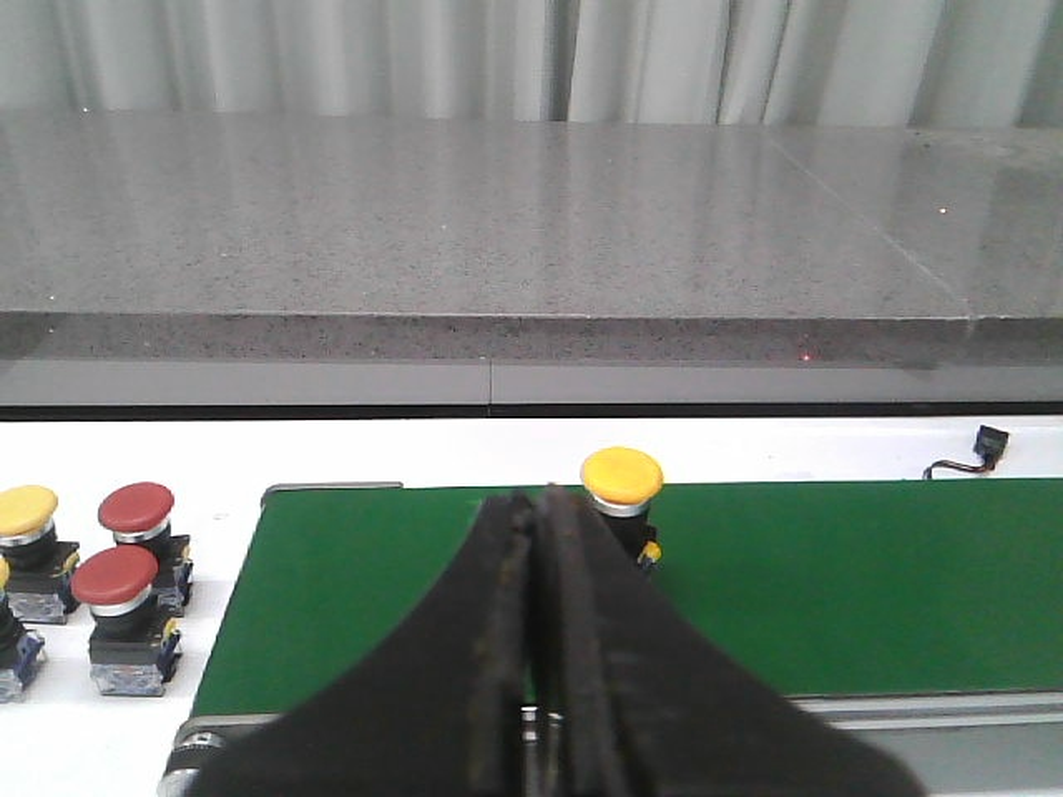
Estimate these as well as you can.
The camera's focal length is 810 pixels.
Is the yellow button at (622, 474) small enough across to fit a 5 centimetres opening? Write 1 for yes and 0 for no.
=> 1
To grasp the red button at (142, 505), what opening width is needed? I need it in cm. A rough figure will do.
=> about 4 centimetres
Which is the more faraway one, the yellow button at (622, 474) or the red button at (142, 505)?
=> the red button
